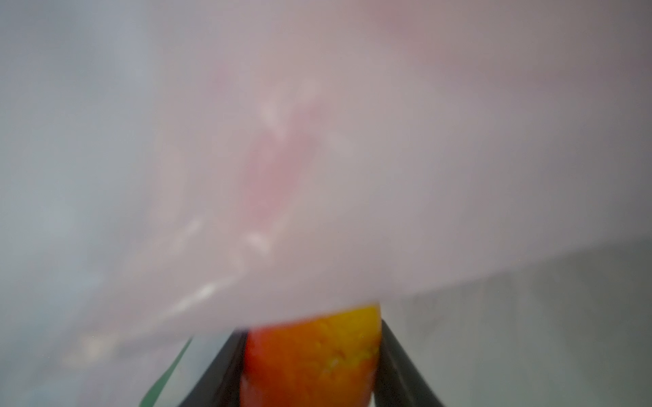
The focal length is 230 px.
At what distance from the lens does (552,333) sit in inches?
4.56

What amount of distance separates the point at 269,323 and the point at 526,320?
0.454ft

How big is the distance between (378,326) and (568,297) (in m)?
0.109

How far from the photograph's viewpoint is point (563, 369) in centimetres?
11.3

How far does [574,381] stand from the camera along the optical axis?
111mm

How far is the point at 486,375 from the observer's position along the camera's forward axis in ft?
0.470

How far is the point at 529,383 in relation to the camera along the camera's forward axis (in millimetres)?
125

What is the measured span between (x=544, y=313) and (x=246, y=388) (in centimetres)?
14.8

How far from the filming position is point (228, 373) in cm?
6.5

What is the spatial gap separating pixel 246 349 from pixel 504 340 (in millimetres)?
150

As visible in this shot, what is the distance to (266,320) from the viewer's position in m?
0.111

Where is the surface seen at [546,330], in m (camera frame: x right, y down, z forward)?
(0.121, 0.061, 0.117)

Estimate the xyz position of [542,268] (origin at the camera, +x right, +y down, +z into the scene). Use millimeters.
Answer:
(120, 31, 118)

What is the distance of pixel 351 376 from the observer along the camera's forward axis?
67 millimetres

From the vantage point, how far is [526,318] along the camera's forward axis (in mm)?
124

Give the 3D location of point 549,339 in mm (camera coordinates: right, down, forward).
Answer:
(122, 65, 117)
